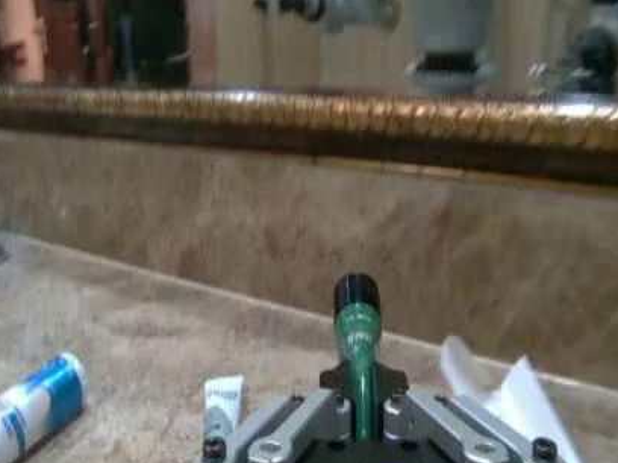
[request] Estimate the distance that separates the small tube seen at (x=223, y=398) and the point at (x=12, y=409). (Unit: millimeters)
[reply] Approximately 157 mm
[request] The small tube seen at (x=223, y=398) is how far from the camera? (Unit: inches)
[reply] Approximately 16.1 in
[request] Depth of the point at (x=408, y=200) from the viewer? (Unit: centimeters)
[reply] Approximately 44.5 cm
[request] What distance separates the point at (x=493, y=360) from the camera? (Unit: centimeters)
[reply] Approximately 43.9 cm
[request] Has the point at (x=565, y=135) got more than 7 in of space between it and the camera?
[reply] Yep
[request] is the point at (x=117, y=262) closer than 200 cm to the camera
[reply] Yep
